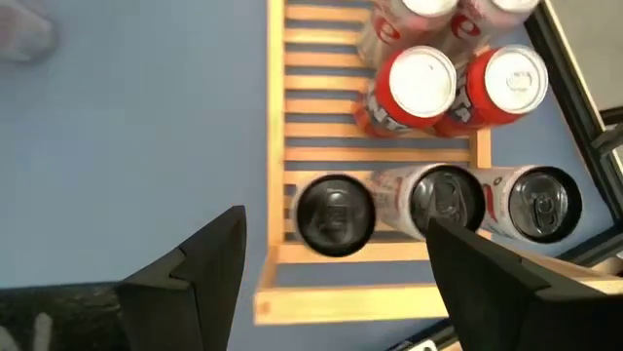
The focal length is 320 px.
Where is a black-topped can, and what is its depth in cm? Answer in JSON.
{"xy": [334, 214], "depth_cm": 21.5}
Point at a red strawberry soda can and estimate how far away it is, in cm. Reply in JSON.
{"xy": [502, 82], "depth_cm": 23.5}
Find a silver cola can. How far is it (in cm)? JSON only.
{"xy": [405, 20], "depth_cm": 26.3}
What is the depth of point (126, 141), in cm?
36.0
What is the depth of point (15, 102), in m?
0.36
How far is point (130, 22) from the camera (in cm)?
37.2
